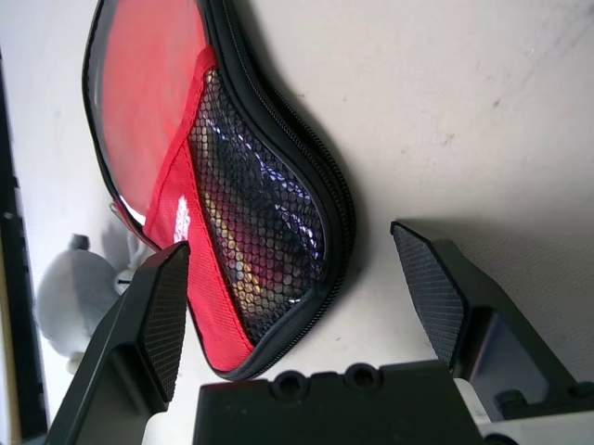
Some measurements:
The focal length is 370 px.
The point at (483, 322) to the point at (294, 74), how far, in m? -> 0.13
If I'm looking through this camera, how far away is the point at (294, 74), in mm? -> 166
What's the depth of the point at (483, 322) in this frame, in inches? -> 3
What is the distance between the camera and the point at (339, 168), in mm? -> 153
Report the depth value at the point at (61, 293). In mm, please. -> 268
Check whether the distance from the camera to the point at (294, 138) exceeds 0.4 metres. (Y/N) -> N
